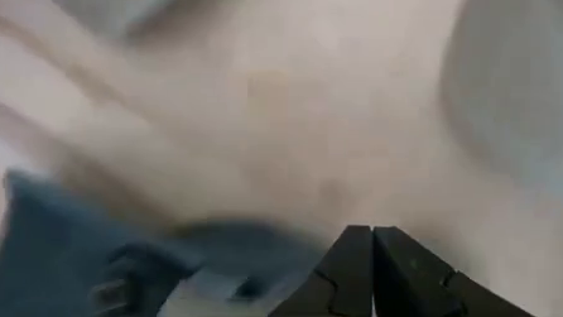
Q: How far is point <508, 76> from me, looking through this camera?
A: 23.7 centimeters
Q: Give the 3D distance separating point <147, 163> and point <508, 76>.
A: 23.7 centimeters
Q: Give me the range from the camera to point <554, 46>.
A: 23.0 centimeters
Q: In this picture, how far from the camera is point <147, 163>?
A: 28.0 centimeters
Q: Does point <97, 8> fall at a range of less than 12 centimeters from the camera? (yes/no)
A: no
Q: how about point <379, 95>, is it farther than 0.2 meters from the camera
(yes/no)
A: yes
